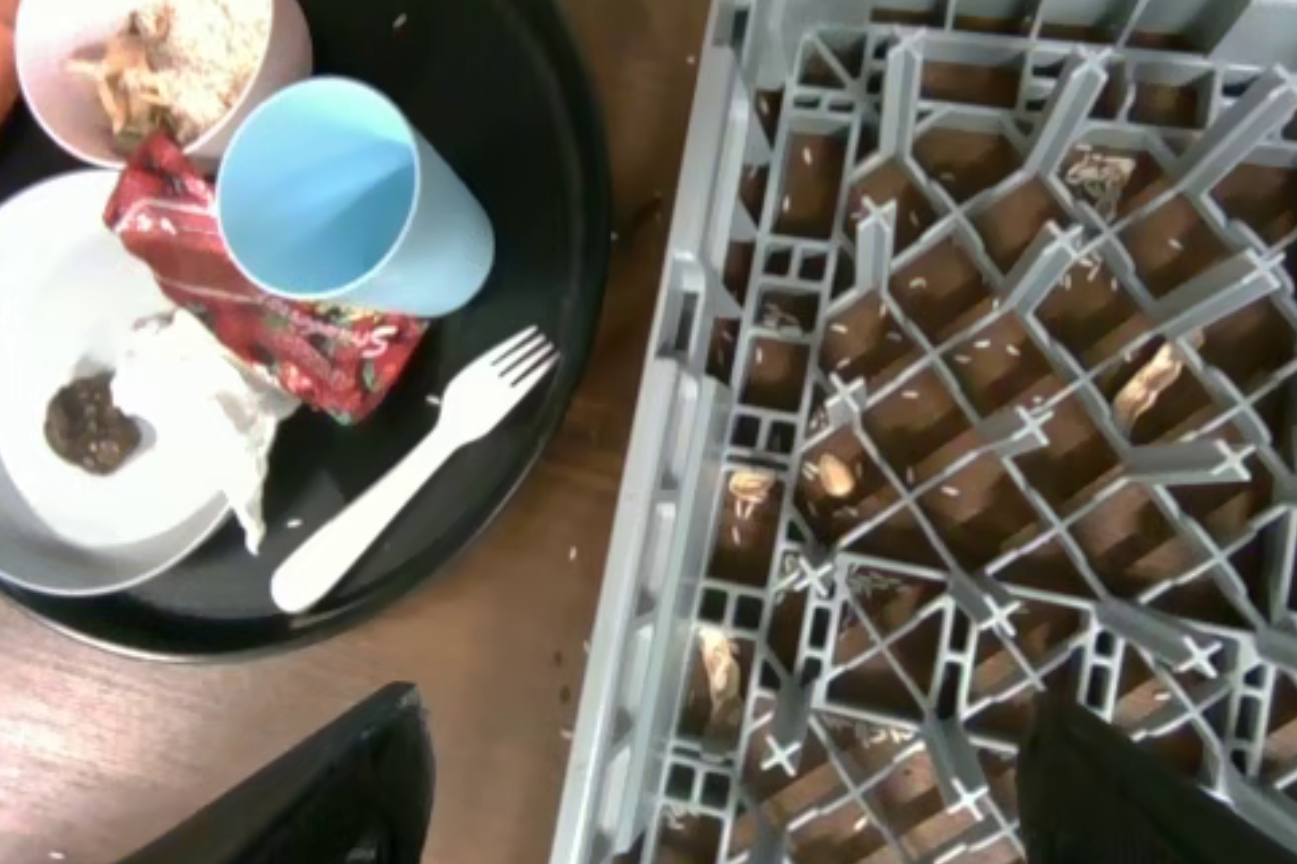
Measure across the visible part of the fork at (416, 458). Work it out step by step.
Real size ~ 16.1 cm
Edges: (275, 600), (542, 333)
Size in pixels = sqrt((542 - 275)**2 + (600 - 333)**2) = 378 px
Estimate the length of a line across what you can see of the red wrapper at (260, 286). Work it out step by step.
Real size ~ 12.9 cm
Edges: (119, 184), (391, 382)
Size in pixels = sqrt((391 - 119)**2 + (382 - 184)**2) = 336 px
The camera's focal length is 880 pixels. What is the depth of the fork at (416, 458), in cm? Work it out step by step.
Distance = focal length * real size / size in pixels = 880 * 16.1 / 378 = 37.5 cm
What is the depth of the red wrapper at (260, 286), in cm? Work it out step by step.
Distance = focal length * real size / size in pixels = 880 * 12.9 / 336 = 33.8 cm
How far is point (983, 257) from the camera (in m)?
0.325
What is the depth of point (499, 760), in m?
0.358
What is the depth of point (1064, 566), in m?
0.317
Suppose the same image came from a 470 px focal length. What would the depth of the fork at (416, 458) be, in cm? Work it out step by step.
Distance = focal length * real size / size in pixels = 470 * 16.1 / 378 = 20.0 cm
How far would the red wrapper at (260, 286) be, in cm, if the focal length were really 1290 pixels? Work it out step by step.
Distance = focal length * real size / size in pixels = 1290 * 12.9 / 336 = 49.5 cm
